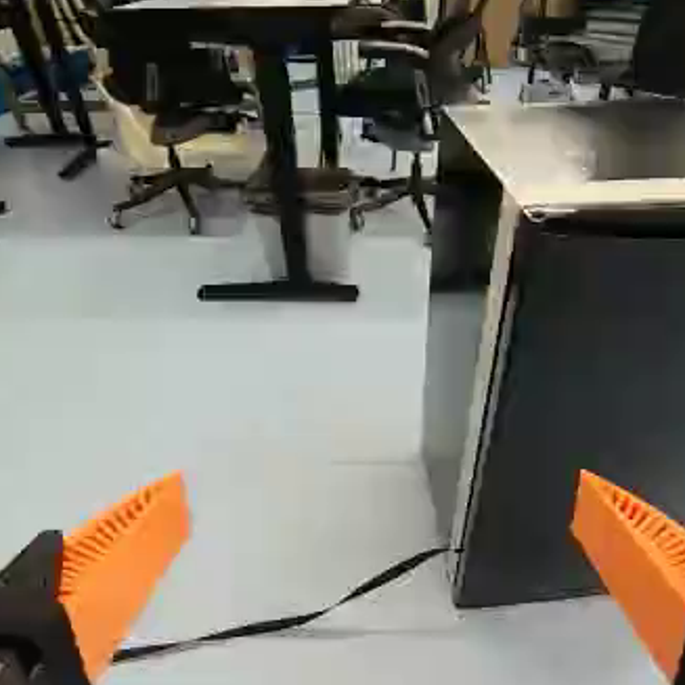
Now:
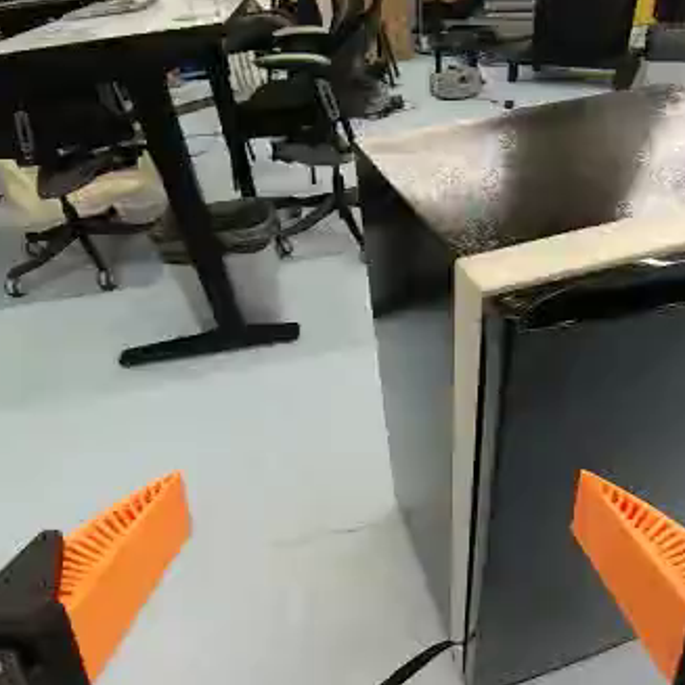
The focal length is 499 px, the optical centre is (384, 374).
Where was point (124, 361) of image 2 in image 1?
[202, 295]
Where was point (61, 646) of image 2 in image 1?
on the gripper
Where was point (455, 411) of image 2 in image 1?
[484, 322]
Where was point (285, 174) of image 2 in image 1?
[369, 156]
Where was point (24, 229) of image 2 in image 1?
[129, 172]
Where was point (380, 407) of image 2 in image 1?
[420, 368]
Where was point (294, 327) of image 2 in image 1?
[354, 290]
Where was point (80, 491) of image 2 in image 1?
[151, 391]
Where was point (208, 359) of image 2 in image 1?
[275, 304]
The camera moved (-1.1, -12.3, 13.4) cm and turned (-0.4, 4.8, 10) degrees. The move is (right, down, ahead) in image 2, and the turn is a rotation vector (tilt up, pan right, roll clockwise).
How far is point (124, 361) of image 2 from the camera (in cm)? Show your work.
Same point in image 1: (202, 295)
Lens distortion: small
With the camera's turn undone = (202, 295) rotated by (0.4, -4.8, -10) degrees = (141, 326)
Shift in y = 326 − 361 = -35 px
Pixels from centre = 326 − 374 = -48 px
Depth = (focal length × move down − pixels from centre × move ahead) ÷ shift = (499 × (-12.3) − (-48) × 13.4) ÷ (-35) = (-6137.7 − (-643.2)) ÷ (-35) = -5494.5 ÷ (-35) = 157.0 cm
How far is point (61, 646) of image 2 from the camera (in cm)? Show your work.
Same point in image 1: it moves with the camera, so can't triangulate
Depth ≈ 11.2 cm
